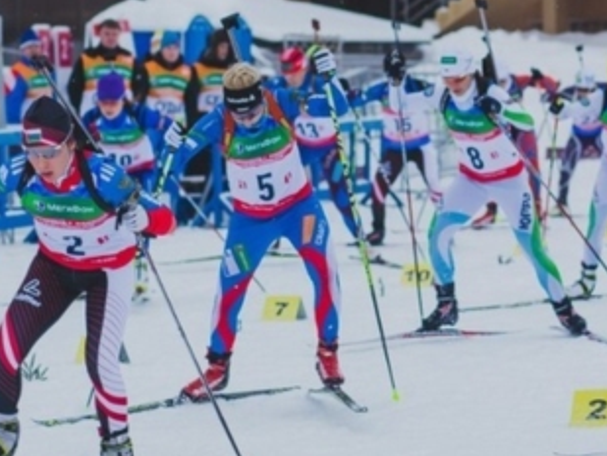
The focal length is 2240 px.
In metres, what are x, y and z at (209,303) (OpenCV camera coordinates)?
(-0.70, 0.56, 16.74)

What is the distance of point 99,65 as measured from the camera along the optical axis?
20660 mm

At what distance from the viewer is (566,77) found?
34204mm

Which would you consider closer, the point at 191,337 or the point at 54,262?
the point at 54,262

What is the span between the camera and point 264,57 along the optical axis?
104ft

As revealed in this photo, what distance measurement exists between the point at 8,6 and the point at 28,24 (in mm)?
464

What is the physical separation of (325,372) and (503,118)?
124 inches

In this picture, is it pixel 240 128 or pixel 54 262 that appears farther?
pixel 240 128

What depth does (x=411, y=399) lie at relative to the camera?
12.3 meters

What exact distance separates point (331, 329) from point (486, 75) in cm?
395

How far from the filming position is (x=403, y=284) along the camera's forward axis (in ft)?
58.6

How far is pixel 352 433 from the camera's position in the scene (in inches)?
445

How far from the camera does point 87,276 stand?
10.1 m

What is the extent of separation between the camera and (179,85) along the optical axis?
2092 cm

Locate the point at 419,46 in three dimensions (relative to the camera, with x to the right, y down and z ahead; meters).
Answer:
(1.83, -2.87, 35.34)

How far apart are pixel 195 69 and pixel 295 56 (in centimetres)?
179

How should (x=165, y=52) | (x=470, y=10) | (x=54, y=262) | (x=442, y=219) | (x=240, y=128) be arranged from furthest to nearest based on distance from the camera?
(x=470, y=10), (x=165, y=52), (x=442, y=219), (x=240, y=128), (x=54, y=262)

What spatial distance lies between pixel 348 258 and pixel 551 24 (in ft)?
67.0

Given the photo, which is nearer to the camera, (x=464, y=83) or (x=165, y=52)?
(x=464, y=83)

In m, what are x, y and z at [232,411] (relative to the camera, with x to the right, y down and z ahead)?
(-0.37, 0.98, 11.97)

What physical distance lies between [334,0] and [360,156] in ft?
55.4

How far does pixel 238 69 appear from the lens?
1189 cm

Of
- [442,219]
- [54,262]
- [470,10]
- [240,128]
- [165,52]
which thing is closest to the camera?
[54,262]
